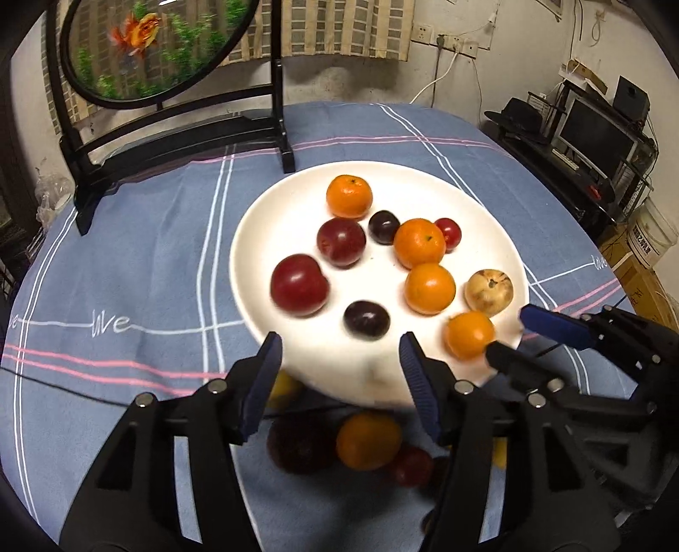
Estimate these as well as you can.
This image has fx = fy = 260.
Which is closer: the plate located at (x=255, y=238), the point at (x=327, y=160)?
the plate located at (x=255, y=238)
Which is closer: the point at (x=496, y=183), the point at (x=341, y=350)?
the point at (x=341, y=350)
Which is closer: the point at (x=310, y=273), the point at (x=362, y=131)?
the point at (x=310, y=273)
